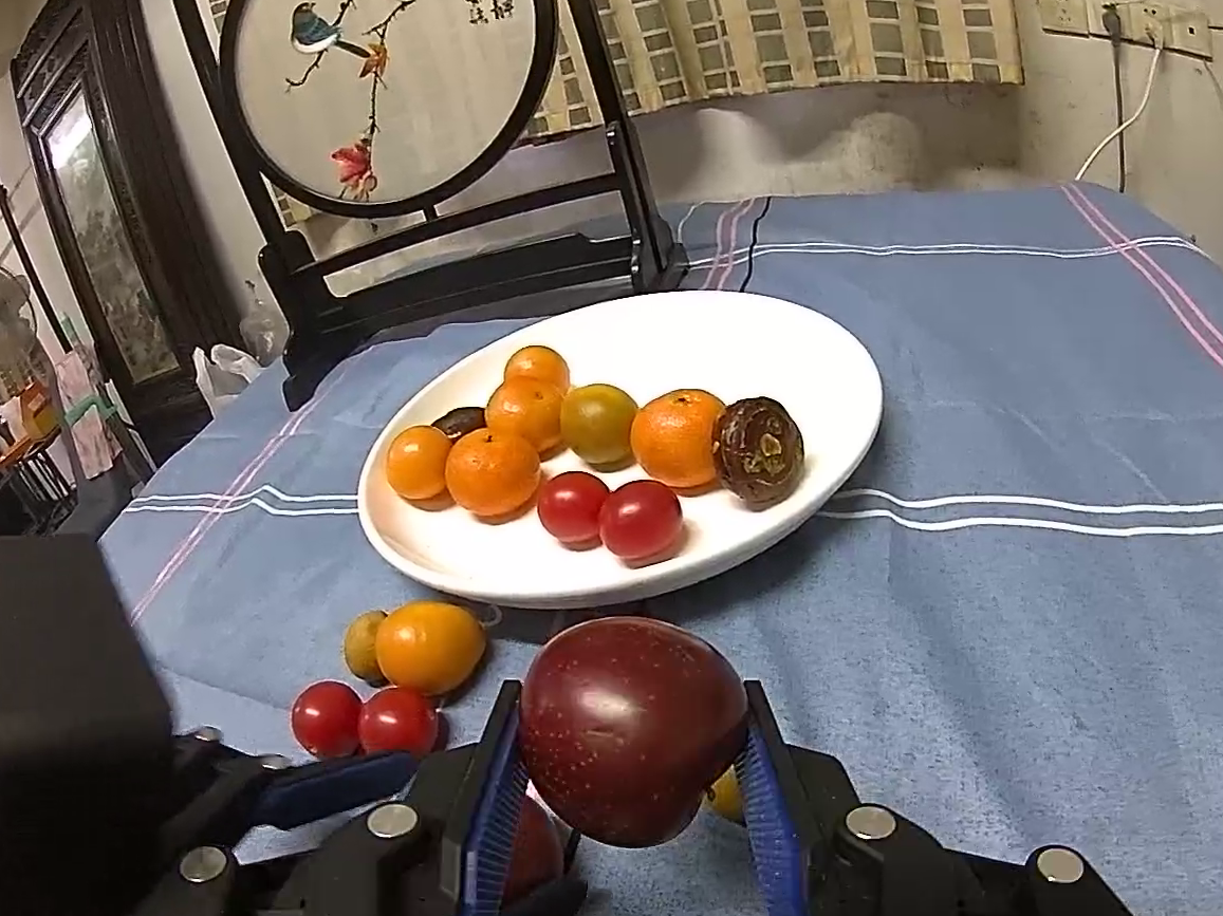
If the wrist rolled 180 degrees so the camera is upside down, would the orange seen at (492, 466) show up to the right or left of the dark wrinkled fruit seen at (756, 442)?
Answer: Right
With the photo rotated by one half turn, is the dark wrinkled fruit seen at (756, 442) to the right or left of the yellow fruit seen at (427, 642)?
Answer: Left
